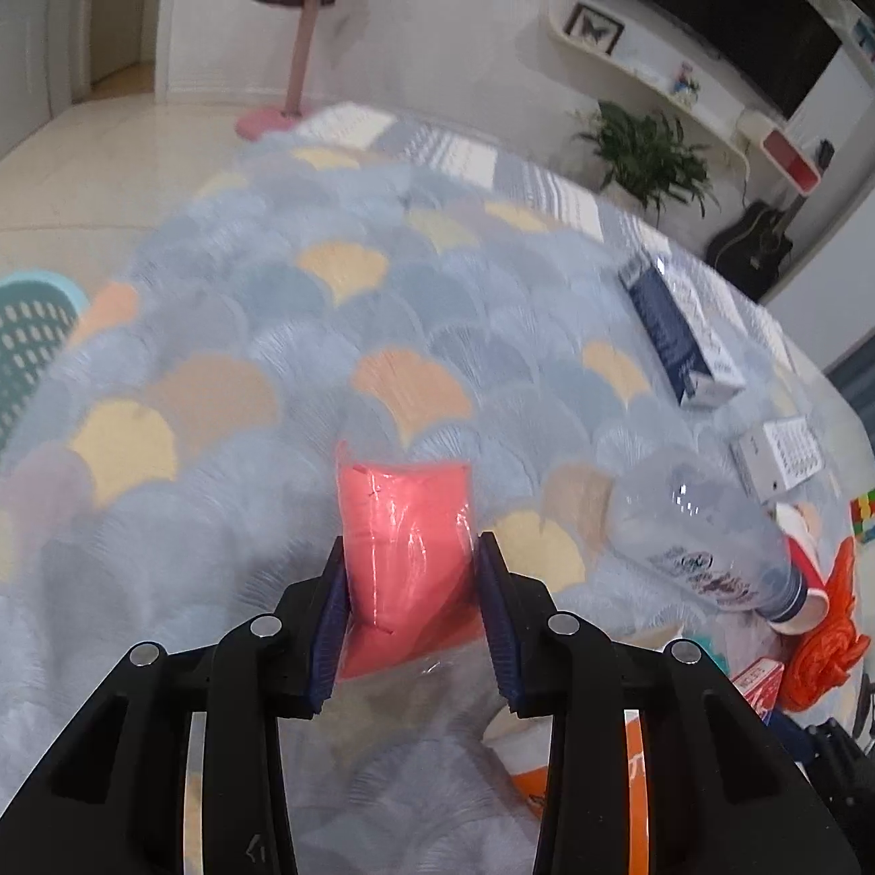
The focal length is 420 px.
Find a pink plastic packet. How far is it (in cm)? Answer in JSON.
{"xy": [404, 532], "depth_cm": 10.6}
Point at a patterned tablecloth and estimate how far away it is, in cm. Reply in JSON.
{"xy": [256, 351], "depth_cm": 16.9}
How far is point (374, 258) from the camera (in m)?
0.216
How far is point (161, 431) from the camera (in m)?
0.141
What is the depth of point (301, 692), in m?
0.061
